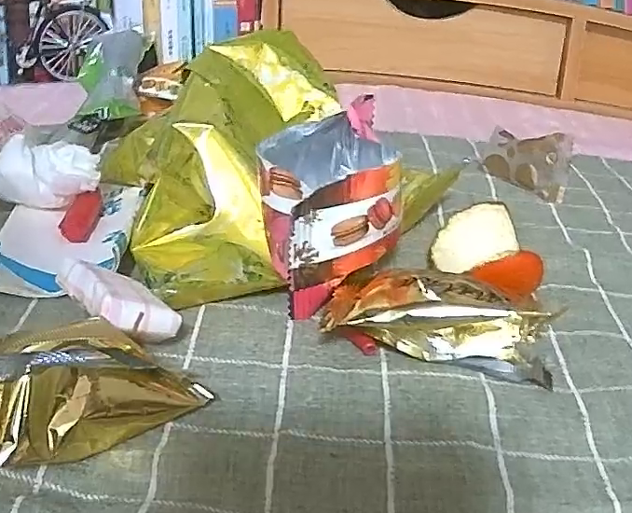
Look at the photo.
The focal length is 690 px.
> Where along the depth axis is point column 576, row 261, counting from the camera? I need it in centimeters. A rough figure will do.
28cm
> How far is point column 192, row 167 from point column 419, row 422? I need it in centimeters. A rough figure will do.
13cm
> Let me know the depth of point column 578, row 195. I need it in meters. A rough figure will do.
0.35m
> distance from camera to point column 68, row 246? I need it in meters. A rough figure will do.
0.26m
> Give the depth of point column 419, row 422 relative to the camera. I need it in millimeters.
187mm
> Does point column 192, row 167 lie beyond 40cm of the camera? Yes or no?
no
